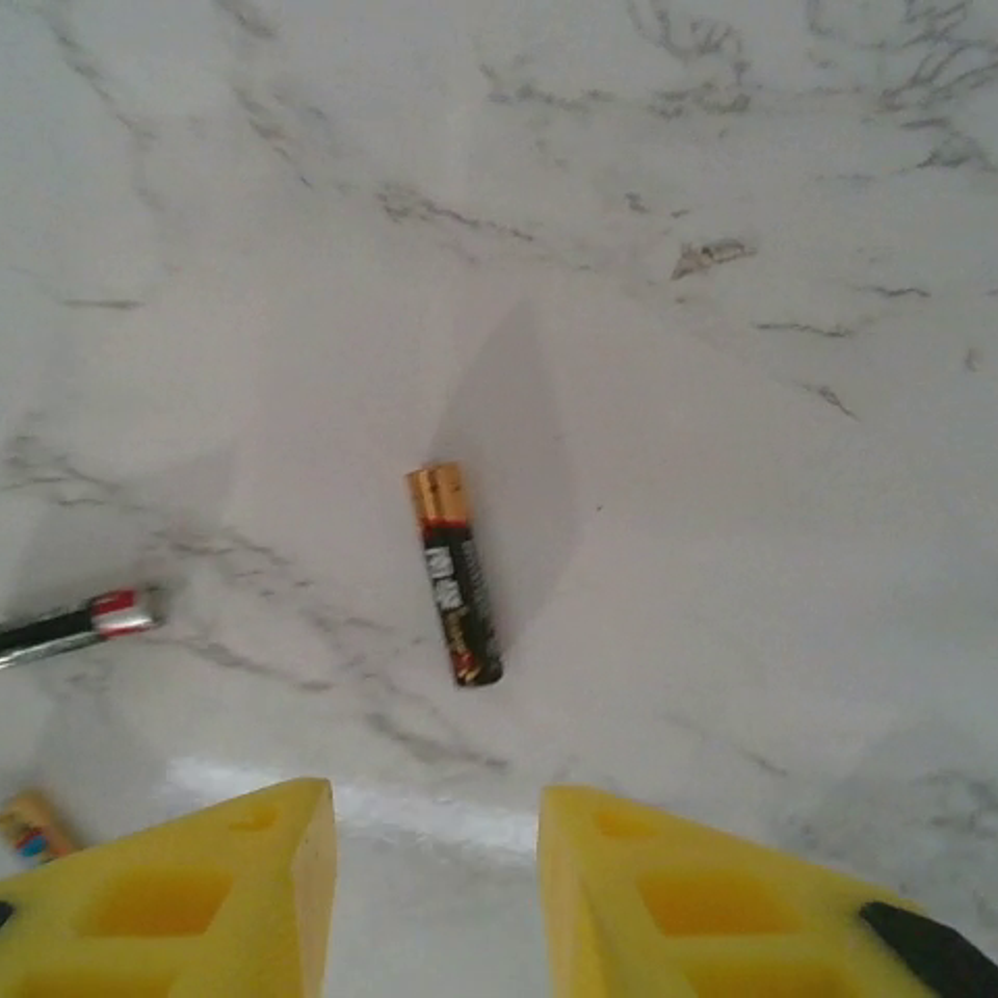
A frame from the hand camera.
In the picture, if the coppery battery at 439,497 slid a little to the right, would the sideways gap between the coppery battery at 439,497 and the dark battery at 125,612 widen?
yes
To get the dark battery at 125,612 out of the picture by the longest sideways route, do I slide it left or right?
right
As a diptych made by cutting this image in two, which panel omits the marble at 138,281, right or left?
right
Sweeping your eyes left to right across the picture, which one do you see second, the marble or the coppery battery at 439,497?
the coppery battery
